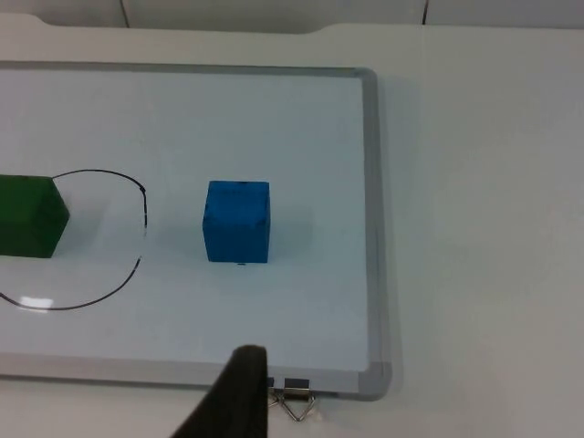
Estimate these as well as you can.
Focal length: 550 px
**width of the blue cube located at 235,221?**
approximately 2.0 inches

